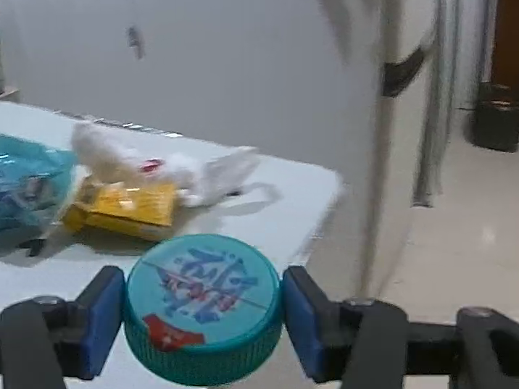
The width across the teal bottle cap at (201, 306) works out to 1.5 inches.
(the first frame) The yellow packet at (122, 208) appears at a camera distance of 17.5 inches.
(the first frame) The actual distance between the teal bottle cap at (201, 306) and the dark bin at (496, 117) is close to 95.9 inches.
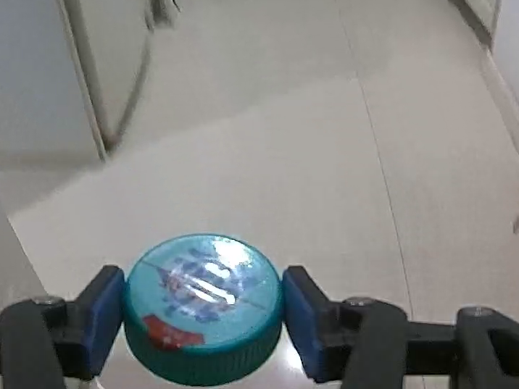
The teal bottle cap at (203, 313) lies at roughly 4.9 inches from the camera.
